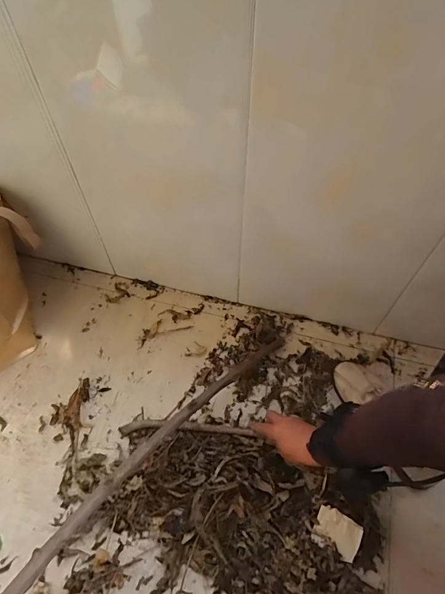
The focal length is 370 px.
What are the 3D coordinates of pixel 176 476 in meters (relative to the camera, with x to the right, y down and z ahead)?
(-0.075, 0.293, 0.599)

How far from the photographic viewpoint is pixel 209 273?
795 millimetres

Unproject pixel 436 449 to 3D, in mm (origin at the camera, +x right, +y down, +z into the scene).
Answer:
(207, 147, 355)

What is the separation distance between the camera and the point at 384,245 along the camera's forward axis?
1.932 ft

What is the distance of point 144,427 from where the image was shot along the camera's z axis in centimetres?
67.5

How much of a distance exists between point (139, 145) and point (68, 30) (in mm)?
506

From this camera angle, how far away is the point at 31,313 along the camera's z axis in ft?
2.706

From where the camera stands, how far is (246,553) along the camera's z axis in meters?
0.562

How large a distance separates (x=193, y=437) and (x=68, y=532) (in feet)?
0.822

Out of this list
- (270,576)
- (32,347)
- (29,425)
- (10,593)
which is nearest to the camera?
(10,593)

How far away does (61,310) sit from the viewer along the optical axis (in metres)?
0.837

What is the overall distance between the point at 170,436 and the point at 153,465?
0.093m

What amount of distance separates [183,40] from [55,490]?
112.8 centimetres

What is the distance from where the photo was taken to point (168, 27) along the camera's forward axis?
102.0 centimetres

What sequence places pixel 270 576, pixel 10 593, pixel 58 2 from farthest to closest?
pixel 58 2
pixel 270 576
pixel 10 593

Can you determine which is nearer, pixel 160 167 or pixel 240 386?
pixel 160 167

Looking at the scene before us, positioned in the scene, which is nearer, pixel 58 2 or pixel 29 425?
pixel 29 425

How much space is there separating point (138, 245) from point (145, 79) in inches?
36.65

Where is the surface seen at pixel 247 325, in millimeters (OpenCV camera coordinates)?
(55, 63, 804)

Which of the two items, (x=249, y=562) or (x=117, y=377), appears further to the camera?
(x=117, y=377)

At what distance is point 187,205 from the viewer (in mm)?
671

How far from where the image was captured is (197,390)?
0.724 m

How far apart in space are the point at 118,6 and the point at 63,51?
363mm
